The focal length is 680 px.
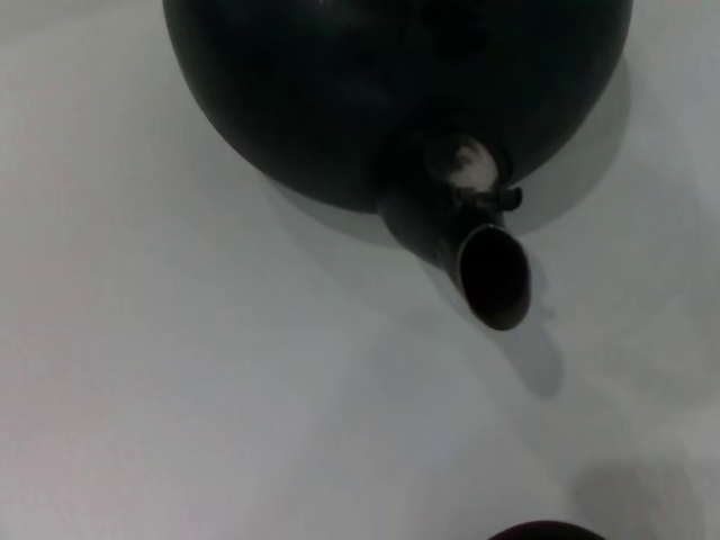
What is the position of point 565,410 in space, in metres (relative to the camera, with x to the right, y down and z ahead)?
(0.057, 0.040, 0.199)

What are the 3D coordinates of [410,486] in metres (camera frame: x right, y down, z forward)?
(0.012, 0.060, 0.191)

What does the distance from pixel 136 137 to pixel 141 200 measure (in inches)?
0.91

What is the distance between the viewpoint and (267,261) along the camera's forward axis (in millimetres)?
212

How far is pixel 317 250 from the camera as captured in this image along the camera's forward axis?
0.21 metres

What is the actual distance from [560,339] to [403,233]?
7.7 cm

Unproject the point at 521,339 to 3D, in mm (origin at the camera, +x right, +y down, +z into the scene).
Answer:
(46, 20, 206)

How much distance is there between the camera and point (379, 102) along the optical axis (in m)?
0.15

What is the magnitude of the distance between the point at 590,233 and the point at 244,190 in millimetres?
111

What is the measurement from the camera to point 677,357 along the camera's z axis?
0.20 metres

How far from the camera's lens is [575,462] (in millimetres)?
194

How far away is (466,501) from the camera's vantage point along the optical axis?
0.623 feet

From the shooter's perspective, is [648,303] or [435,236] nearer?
[435,236]

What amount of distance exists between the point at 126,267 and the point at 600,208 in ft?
0.49

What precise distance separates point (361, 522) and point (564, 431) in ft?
0.21

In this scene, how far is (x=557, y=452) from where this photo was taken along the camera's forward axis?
19.5 centimetres

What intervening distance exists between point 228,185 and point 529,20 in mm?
110

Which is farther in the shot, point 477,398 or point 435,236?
point 477,398

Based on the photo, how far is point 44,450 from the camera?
0.629 ft

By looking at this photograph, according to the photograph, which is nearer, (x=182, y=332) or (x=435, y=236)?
(x=435, y=236)

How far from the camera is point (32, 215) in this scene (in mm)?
215
